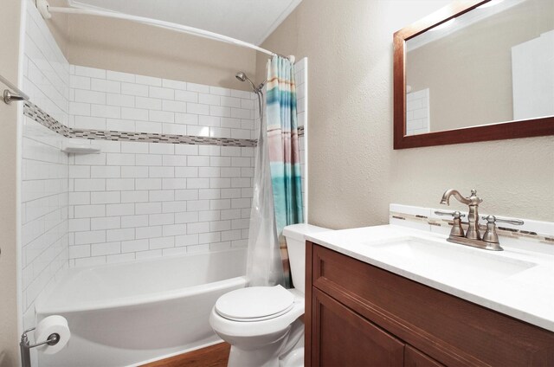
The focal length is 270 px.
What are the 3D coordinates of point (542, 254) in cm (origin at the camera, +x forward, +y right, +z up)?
(80, 79, -21)

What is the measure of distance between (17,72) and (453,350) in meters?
1.89

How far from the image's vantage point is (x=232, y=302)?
1393 mm

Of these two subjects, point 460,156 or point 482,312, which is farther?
point 460,156

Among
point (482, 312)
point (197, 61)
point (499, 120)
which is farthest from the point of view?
point (197, 61)

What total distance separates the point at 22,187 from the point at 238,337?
47.7 inches

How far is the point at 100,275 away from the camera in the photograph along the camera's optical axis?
2020 mm

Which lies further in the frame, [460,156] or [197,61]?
[197,61]

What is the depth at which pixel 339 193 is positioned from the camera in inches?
63.4

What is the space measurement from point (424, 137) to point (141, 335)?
6.08 feet

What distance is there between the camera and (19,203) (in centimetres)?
122

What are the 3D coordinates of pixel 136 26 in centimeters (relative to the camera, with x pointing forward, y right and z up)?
(222, -116, 130)

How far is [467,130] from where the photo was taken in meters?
0.99

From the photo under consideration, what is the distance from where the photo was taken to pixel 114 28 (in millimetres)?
2150

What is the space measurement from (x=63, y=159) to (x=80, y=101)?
1.57ft

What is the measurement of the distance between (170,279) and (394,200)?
1904 millimetres

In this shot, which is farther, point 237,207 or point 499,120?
point 237,207

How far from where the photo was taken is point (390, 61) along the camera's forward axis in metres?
1.29

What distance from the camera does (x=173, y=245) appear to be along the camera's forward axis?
2.36m

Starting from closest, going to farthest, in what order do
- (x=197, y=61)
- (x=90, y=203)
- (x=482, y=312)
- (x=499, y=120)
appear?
(x=482, y=312) → (x=499, y=120) → (x=90, y=203) → (x=197, y=61)

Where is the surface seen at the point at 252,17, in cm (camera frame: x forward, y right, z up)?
(218, -20, 134)

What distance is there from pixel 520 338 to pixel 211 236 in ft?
7.57

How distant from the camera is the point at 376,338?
0.74 m
